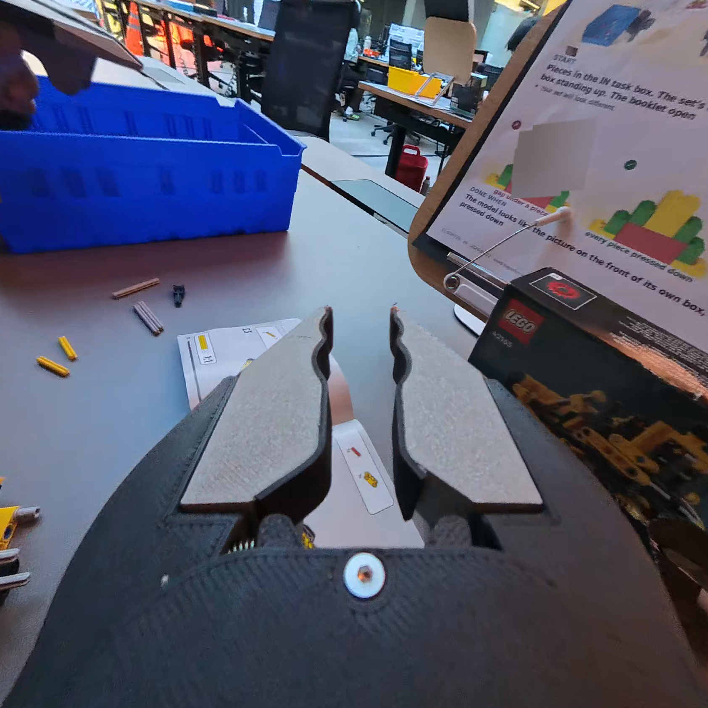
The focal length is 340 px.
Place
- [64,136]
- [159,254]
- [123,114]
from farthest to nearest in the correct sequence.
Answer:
[123,114] → [159,254] → [64,136]

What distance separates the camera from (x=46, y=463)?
0.629ft

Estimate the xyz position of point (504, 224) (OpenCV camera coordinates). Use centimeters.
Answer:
(12.0, -10.4, 26.1)

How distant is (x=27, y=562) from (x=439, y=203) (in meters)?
0.344

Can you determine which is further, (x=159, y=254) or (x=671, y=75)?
(x=159, y=254)

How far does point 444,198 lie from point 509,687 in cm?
31.0

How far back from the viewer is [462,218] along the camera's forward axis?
27.9 centimetres

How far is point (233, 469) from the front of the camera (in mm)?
71

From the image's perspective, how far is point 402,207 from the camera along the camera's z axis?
581mm

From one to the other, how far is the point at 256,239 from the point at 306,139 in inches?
20.95

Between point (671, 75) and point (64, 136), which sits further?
point (64, 136)

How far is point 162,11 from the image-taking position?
12.093ft

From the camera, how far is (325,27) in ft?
3.976

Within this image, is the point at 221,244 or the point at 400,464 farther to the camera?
the point at 221,244

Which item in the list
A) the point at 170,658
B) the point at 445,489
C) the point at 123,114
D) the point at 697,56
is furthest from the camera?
the point at 123,114

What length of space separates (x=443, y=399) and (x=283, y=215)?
39.1 cm

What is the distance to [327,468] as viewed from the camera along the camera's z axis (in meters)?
0.080

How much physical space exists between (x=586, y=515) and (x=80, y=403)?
0.875ft

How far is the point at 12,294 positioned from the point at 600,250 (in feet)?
1.457

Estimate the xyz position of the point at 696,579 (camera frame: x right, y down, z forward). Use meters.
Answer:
(0.186, 0.122, 0.182)

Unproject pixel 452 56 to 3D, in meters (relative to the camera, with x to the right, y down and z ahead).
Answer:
(0.497, -1.502, 1.632)

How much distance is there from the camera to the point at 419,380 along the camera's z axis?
9.4 cm

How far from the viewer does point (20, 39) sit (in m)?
0.293
